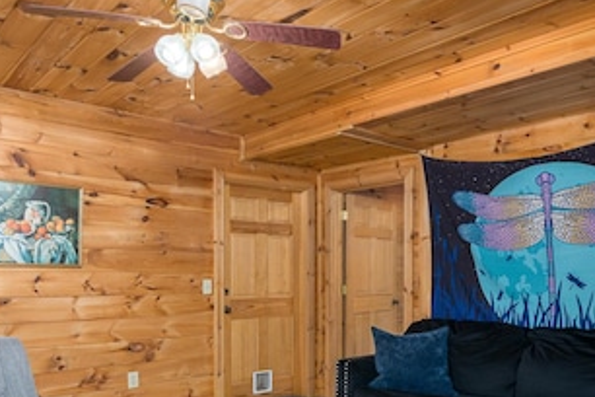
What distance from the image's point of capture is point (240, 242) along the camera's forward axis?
4875 millimetres

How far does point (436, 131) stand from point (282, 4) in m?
1.77

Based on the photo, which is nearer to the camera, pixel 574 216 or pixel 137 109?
pixel 574 216

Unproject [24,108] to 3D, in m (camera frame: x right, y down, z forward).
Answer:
(-1.79, -0.57, 3.86)

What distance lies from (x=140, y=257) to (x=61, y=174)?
81 centimetres

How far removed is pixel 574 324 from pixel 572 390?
553 millimetres

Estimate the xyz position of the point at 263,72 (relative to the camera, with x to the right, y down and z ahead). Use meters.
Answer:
(-0.19, -0.70, 3.39)

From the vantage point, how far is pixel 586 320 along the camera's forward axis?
11.0ft

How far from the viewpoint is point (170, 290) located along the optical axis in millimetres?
4351

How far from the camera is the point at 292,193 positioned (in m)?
5.28

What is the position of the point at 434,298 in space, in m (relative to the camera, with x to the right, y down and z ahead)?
(1.05, 0.78, 4.15)

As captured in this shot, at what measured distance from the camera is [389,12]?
264cm

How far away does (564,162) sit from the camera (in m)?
3.53

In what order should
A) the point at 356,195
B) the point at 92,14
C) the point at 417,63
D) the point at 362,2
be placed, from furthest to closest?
the point at 356,195 → the point at 417,63 → the point at 362,2 → the point at 92,14

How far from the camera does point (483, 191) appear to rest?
3927 mm

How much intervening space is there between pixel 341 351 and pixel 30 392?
3163mm

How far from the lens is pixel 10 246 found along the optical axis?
3.65 meters

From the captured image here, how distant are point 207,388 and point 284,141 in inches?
82.6

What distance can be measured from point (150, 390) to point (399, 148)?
2701mm

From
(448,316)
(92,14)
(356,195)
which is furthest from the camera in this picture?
(356,195)

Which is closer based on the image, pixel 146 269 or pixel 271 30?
pixel 271 30

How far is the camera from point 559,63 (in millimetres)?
2752

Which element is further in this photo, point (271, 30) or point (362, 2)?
point (362, 2)
